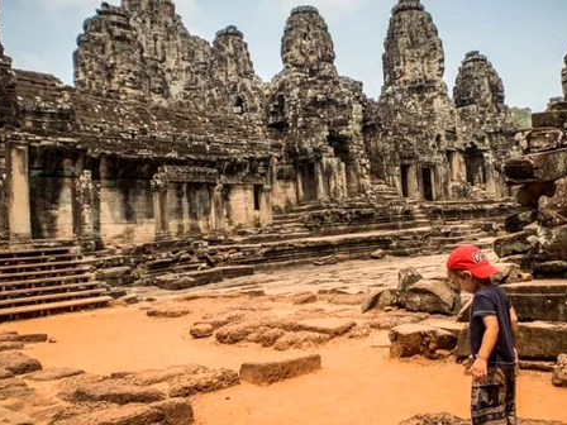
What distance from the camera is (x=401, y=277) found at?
8235 millimetres

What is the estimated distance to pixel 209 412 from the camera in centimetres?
411

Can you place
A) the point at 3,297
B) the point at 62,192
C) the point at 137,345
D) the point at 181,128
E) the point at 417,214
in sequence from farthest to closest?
the point at 417,214
the point at 181,128
the point at 62,192
the point at 3,297
the point at 137,345

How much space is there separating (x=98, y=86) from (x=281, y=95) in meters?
8.76

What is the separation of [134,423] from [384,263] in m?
15.0

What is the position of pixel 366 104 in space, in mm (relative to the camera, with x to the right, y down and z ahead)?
(4388, -5715, 26709)

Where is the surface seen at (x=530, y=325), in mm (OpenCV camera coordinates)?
(2367, 1083, 4797)

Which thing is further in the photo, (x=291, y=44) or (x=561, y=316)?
(x=291, y=44)

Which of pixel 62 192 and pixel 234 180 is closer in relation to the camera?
pixel 62 192

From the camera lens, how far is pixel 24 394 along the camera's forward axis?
4805 mm

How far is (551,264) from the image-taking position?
524 centimetres

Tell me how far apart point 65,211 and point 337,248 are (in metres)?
9.64

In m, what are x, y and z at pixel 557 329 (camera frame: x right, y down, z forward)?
(2.54, 1.08, 4.64)

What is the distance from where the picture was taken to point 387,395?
4346mm

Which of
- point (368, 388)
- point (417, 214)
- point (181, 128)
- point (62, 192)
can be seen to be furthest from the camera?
point (417, 214)

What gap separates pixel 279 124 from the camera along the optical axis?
977 inches

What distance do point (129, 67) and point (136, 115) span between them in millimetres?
8149

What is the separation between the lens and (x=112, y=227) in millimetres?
16505

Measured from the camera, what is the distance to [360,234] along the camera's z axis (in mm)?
21175

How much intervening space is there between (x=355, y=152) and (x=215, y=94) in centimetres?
1406

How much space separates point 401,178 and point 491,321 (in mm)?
27160

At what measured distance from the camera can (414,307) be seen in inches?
297

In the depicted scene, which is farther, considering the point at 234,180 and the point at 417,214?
the point at 417,214
